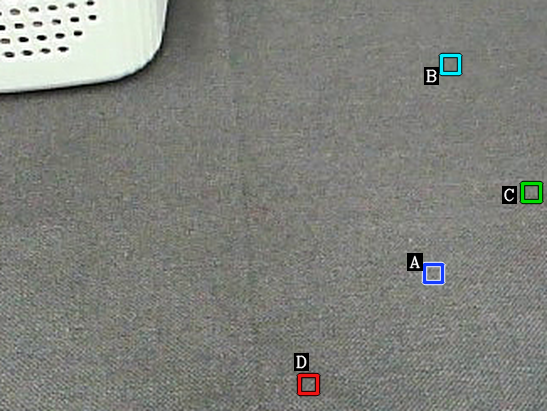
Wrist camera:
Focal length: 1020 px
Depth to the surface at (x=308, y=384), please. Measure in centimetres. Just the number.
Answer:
41.5
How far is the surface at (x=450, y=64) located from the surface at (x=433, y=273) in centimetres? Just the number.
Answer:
14.2
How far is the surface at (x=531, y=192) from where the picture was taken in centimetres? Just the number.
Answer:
48.7
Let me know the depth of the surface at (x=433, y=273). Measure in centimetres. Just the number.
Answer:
45.3
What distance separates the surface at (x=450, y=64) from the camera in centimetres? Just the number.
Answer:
54.6
